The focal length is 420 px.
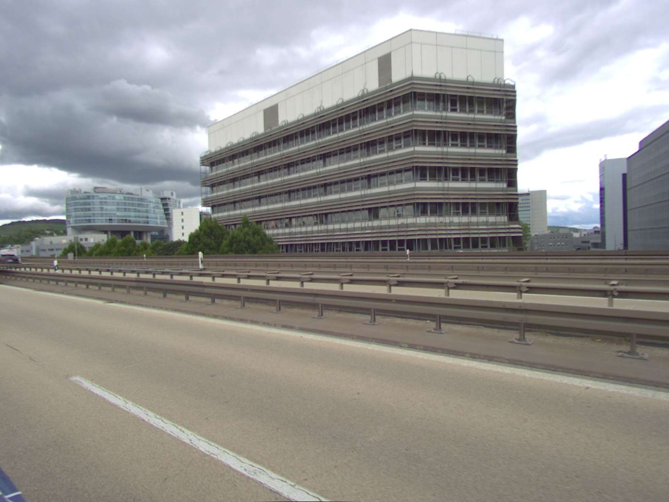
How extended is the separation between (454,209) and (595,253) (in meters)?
34.5

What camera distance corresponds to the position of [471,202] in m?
52.1

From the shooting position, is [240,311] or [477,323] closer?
[477,323]

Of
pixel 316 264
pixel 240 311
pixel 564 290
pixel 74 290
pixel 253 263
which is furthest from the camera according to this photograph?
pixel 253 263

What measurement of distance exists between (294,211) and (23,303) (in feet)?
178

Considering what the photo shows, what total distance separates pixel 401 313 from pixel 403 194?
43.9 metres

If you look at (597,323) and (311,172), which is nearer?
(597,323)

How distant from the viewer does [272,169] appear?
71.1 metres

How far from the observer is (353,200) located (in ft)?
186

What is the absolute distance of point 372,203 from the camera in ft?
177

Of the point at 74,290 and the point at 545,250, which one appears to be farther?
the point at 545,250

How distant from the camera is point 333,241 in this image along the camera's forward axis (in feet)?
193

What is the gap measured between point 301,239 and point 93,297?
49457mm

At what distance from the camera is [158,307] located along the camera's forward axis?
11499 mm

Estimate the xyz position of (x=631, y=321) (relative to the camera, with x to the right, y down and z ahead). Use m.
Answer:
(3.59, 0.82, 5.28)

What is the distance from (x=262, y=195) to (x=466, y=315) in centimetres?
6726

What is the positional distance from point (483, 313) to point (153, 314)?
26.6ft

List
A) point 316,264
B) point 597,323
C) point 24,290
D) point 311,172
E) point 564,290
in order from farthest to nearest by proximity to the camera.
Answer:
point 311,172 > point 316,264 > point 24,290 > point 564,290 > point 597,323

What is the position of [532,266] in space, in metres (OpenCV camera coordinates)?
(8.99, 0.68, 19.52)

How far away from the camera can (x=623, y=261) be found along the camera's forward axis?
57.2 ft

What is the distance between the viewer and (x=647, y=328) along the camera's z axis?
5211 millimetres

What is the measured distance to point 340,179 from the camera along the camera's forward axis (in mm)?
58052

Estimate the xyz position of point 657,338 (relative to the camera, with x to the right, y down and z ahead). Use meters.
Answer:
(4.30, 1.13, 5.84)
